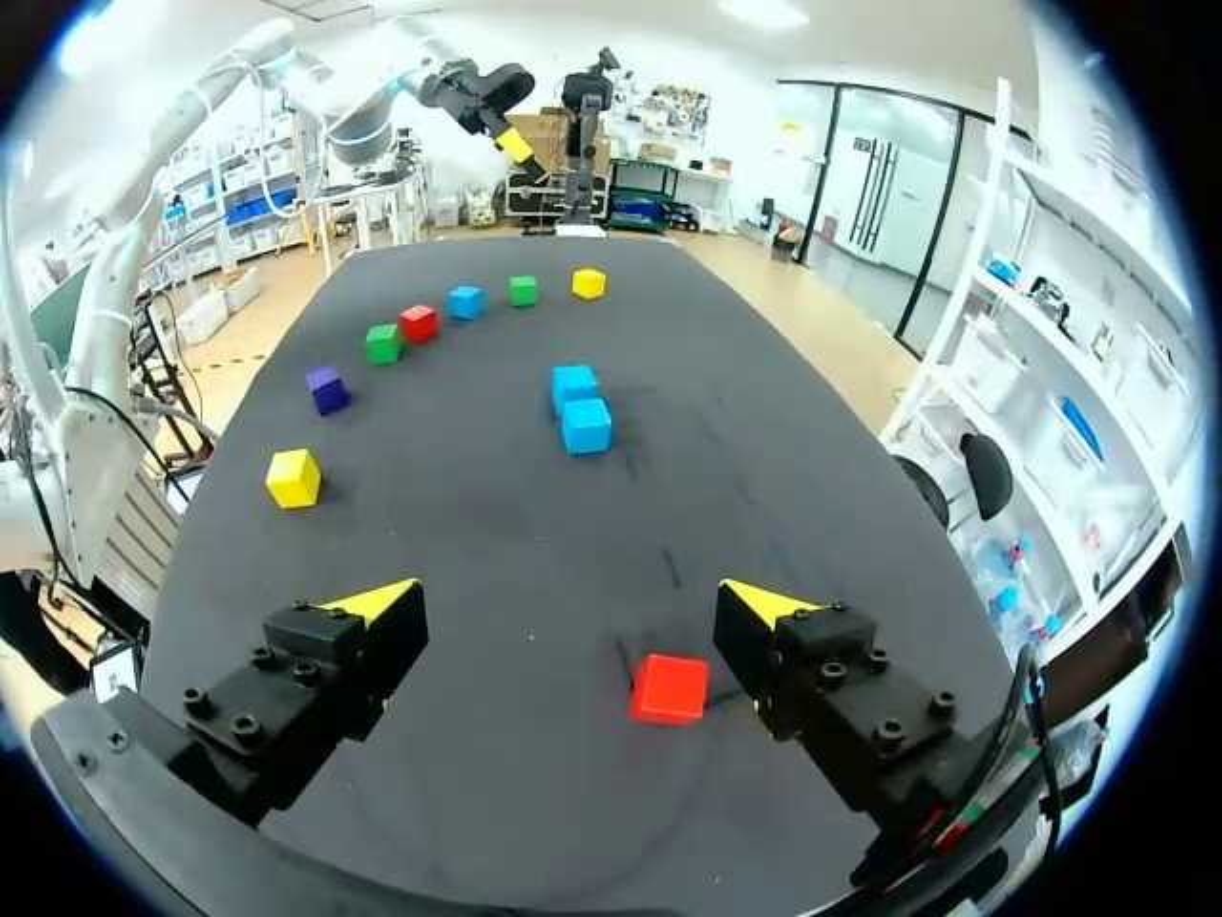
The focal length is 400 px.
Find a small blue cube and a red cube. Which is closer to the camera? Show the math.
Small blue cube: pixel (587, 419), depth ≈ 29.3 cm
Red cube: pixel (673, 686), depth ≈ 16.0 cm
Compare the depths: 16.0 < 29.3
Closer: red cube
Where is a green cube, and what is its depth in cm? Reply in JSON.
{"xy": [384, 342], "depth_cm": 35.8}
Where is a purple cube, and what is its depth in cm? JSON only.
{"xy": [329, 390], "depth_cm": 30.1}
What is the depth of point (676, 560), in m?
0.246
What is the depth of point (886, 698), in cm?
4.3
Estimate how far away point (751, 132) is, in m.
3.386
